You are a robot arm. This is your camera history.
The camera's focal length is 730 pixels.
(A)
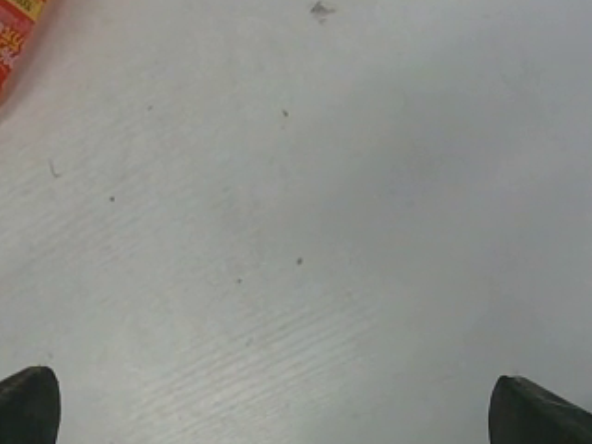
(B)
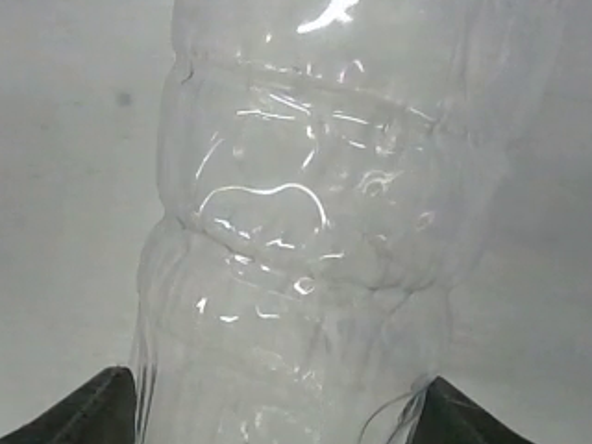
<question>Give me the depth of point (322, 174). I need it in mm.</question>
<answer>198mm</answer>
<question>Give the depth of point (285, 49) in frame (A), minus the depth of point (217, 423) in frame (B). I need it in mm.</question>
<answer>164mm</answer>
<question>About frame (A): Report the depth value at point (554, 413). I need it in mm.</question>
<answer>116mm</answer>
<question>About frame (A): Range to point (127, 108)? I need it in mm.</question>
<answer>345mm</answer>
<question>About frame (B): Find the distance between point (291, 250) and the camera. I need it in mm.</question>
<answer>189mm</answer>
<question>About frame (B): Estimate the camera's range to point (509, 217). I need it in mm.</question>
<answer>245mm</answer>
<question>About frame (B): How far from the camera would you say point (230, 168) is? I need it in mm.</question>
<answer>197mm</answer>
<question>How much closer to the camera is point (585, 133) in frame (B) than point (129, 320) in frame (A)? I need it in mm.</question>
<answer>84mm</answer>
